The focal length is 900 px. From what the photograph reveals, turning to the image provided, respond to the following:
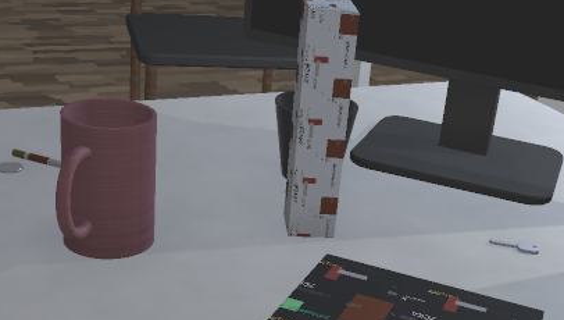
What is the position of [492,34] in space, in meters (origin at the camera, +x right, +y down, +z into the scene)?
(0.219, -0.132, 0.932)

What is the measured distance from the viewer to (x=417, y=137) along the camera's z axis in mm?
1025

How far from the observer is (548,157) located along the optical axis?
3.276ft

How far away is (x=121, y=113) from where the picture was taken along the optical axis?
751mm

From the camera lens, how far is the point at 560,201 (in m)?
0.910

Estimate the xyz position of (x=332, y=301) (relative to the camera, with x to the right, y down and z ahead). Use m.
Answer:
(0.031, 0.087, 0.554)

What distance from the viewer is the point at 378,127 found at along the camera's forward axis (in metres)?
1.044

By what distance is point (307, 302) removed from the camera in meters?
0.550

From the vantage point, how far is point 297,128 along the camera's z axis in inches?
29.43

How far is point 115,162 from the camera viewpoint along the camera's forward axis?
0.695 meters

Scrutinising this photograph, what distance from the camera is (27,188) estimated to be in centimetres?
83.5
